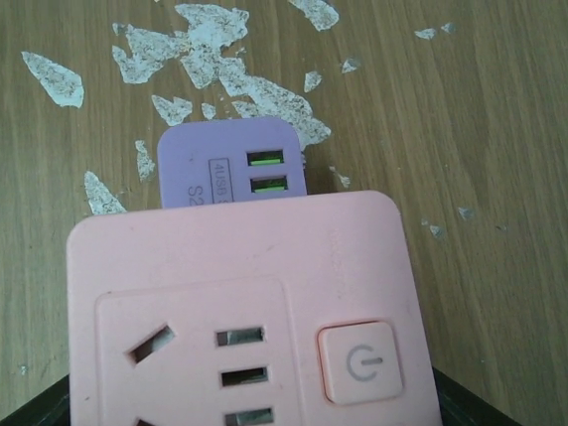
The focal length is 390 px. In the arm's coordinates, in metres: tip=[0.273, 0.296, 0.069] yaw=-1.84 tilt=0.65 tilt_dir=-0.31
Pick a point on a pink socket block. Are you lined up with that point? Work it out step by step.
Pink socket block: pixel (247, 338)
Spot straight below the gripper: (254, 373)
Error right in the image ≈ -0.002 m
Error up in the image ≈ 0.010 m
Image right, in the arm's axes = (cos(yaw), sin(yaw)) = (cos(-1.84), sin(-1.84)) = (-0.266, -0.964)
Image up, in the arm's axes = (-sin(yaw), cos(yaw)) = (0.964, -0.266)
Move = error right × image right + error up × image up = -0.002 × (-0.266, -0.964) + 0.010 × (0.964, -0.266) = (0.010, -0.001) m
Target = tip + move = (0.273, 0.296) + (0.010, -0.001) = (0.283, 0.295) m
Length of the move = √(0.010² + (-0.001)²) = 0.010 m
Lined up (within 0.02 m)? 0.010 < 0.02, so yes
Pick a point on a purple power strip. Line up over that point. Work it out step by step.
Purple power strip: pixel (225, 161)
Spot straight below the gripper: (254, 373)
Error right in the image ≈ -0.009 m
Error up in the image ≈ 0.065 m
Image right, in the arm's axes = (cos(yaw), sin(yaw)) = (cos(-1.84), sin(-1.84)) = (-0.266, -0.964)
Image up, in the arm's axes = (-sin(yaw), cos(yaw)) = (0.964, -0.266)
Move = error right × image right + error up × image up = -0.009 × (-0.266, -0.964) + 0.065 × (0.964, -0.266) = (0.065, -0.009) m
Target = tip + move = (0.273, 0.296) + (0.065, -0.009) = (0.338, 0.287) m
Length of the move = √(0.065² + (-0.009)²) = 0.066 m
Lined up to begin with (within 0.02 m)? 0.066 ≥ 0.02, so no
